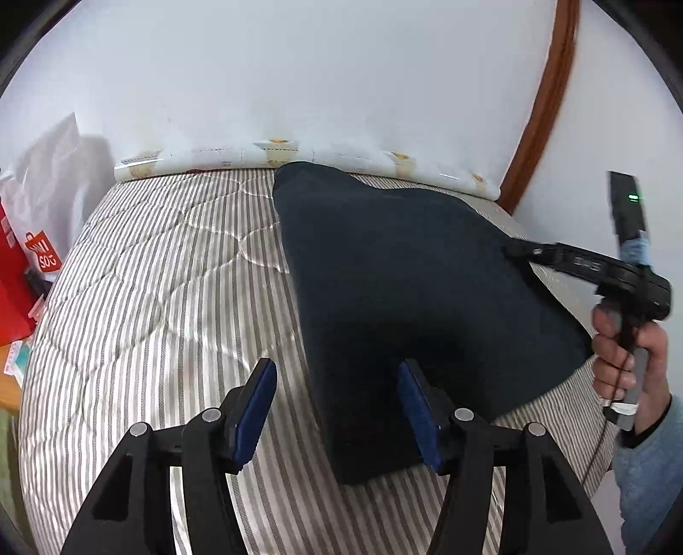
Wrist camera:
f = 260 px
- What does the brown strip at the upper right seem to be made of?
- Wood
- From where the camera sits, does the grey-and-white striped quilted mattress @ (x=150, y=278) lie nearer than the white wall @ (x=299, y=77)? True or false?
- True
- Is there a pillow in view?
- No, there is no pillow in view.
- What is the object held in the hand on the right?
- A black hand-held gripper device
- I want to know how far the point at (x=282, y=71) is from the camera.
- About 29.8 cm
